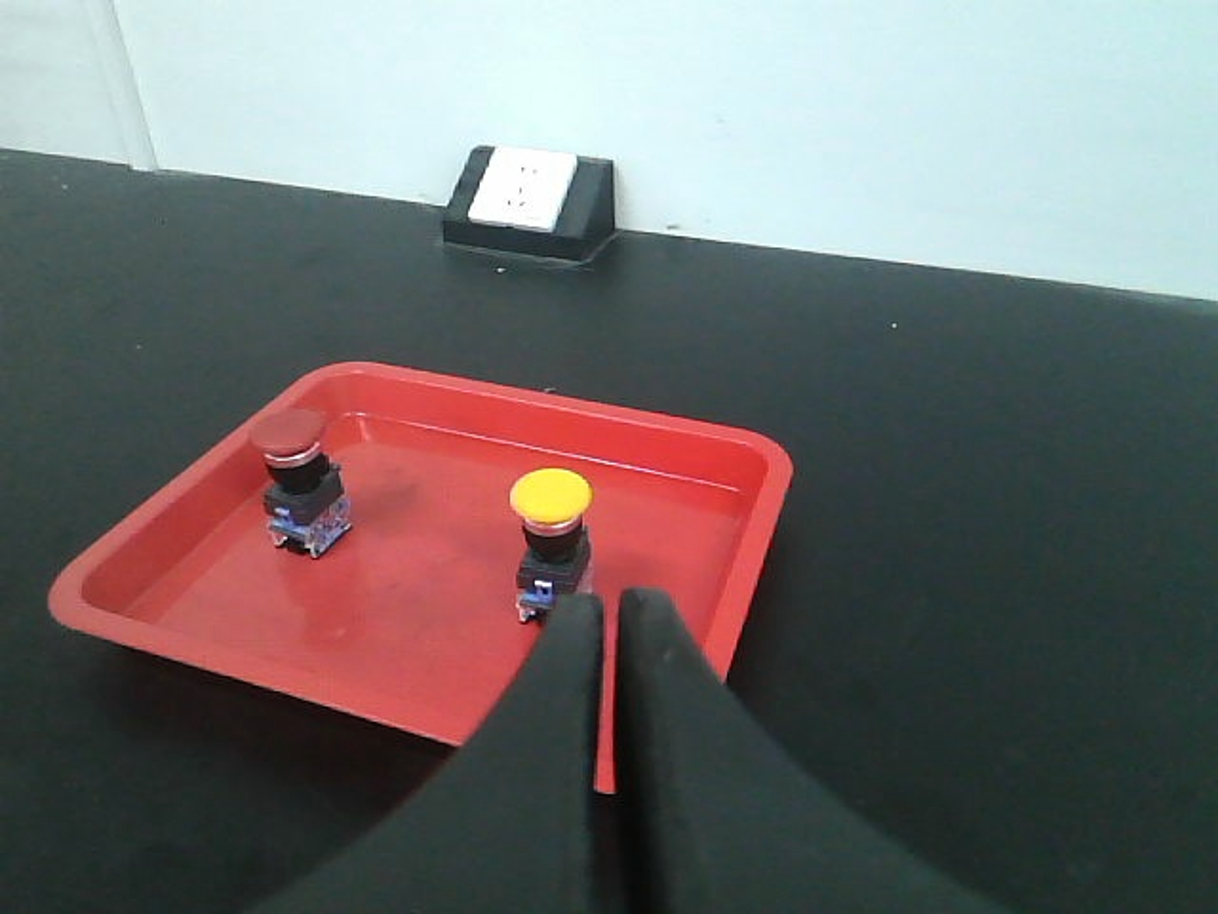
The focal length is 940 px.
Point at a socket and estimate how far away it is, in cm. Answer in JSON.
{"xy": [526, 181], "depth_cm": 88.4}
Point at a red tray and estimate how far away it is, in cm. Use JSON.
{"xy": [394, 629], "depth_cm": 47.5}
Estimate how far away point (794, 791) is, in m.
0.07
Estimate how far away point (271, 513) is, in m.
0.51
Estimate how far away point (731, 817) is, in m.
0.07
